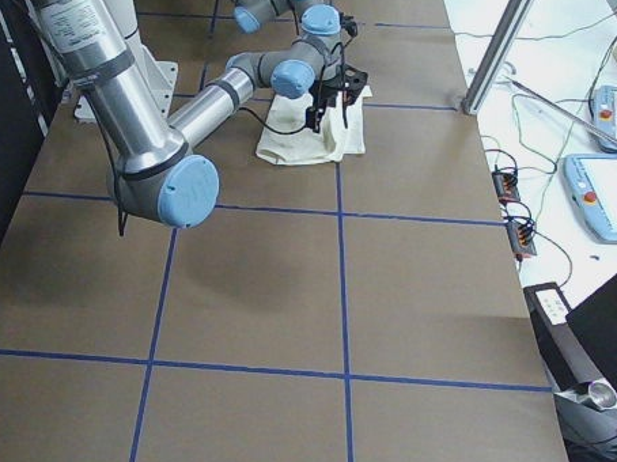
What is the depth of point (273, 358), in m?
1.025
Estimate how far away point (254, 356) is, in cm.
102.7
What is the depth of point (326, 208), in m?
1.249
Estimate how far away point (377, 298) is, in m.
1.104
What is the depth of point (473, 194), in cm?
126.7
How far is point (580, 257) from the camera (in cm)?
128.6
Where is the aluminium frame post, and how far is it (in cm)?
(515, 6), 116.6 cm
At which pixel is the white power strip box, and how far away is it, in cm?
(555, 307), 112.9 cm
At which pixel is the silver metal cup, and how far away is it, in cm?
(601, 393), 106.5 cm
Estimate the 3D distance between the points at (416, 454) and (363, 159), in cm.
72.8
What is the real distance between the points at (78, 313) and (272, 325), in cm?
41.9
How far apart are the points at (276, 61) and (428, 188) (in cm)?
54.5
